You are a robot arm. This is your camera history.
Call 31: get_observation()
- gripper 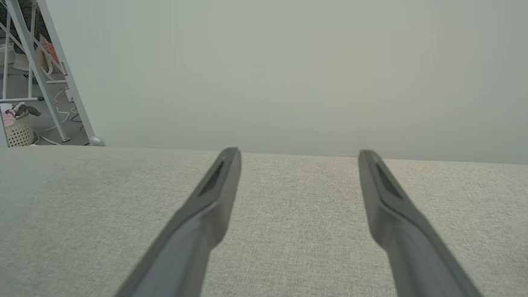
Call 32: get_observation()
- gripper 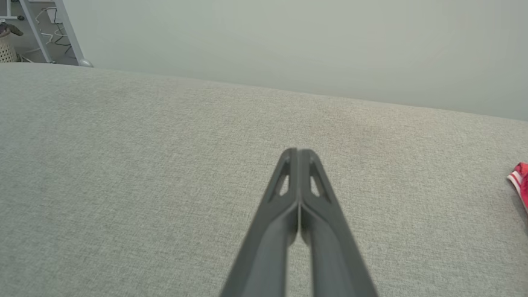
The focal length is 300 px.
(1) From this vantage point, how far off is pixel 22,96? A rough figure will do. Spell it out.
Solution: forty-three centimetres
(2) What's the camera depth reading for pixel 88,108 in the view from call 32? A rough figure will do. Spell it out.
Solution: forty centimetres
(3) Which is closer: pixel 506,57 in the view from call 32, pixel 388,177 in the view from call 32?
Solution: pixel 388,177 in the view from call 32
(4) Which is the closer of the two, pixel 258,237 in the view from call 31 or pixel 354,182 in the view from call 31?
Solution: pixel 258,237 in the view from call 31
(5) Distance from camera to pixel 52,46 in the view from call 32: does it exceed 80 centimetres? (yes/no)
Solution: yes
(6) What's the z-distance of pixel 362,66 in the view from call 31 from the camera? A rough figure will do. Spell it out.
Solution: fifty-five centimetres
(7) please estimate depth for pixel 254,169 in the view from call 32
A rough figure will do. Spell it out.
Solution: thirty-one centimetres
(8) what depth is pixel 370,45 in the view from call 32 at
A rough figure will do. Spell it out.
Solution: fifty-seven centimetres
